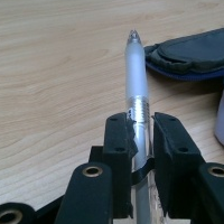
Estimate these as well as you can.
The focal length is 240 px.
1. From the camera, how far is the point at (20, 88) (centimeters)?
about 22.4 centimeters
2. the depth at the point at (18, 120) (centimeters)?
about 19.6 centimeters
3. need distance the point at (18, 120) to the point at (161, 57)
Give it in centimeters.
about 14.0 centimeters
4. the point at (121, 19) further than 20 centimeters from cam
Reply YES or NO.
YES
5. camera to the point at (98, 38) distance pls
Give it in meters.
about 0.294 meters
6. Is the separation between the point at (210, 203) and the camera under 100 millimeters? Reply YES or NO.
YES
